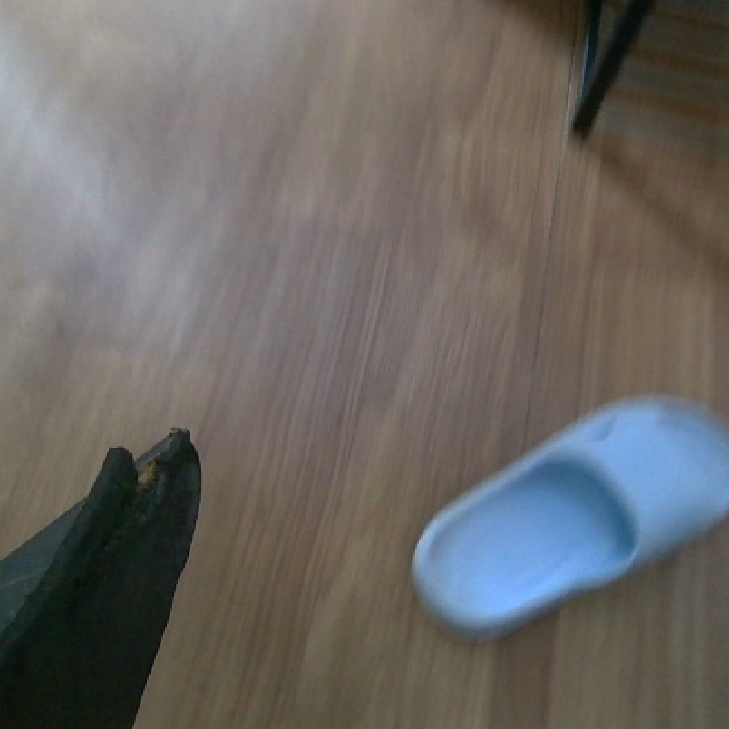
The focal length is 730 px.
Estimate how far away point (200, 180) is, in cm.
63.3
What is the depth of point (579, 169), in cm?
67.0
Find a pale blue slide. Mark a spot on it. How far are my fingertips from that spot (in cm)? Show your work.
Where the fingertips would meet: at (485, 457), depth ≈ 10.2 cm
Pale blue slide: at (626, 485), depth ≈ 51.0 cm
Ahead = object depth - fingertip depth = 51.0 - 10.2 = 40.8 cm
Right of the fingertips ≈ 13.6 cm
Down from the fingertips ≈ 10.6 cm
Distance = √(ahead² + right² + down²) = √(40.8² + 13.6² + 10.6²) = 44.3 cm
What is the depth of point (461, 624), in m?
0.489
